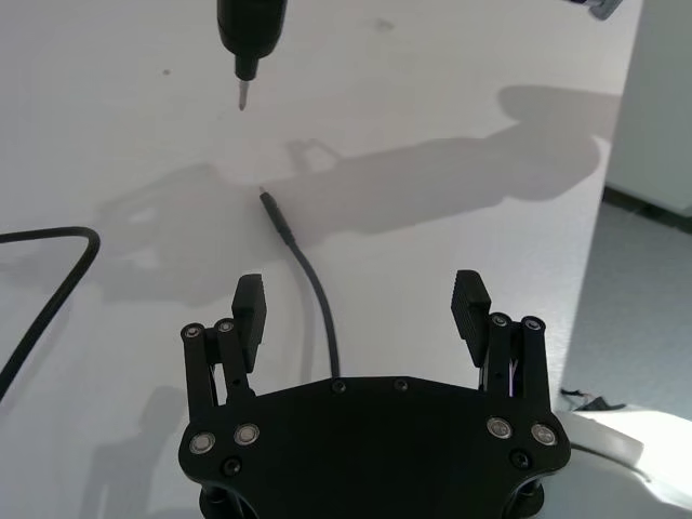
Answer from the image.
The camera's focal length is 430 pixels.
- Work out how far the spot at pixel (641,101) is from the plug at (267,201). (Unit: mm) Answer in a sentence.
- It comes to 1163 mm.
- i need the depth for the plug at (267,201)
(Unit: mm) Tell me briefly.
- Around 359 mm.
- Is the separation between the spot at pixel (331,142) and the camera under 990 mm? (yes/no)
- yes
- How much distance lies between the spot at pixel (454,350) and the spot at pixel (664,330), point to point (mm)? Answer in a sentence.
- My estimate is 1217 mm.
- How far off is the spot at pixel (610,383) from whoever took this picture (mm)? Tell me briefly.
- Roughly 1066 mm.
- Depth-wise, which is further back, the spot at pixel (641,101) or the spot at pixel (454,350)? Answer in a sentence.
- My answer is the spot at pixel (641,101).
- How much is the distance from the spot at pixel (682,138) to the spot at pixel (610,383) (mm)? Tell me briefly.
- Somewhere around 665 mm.
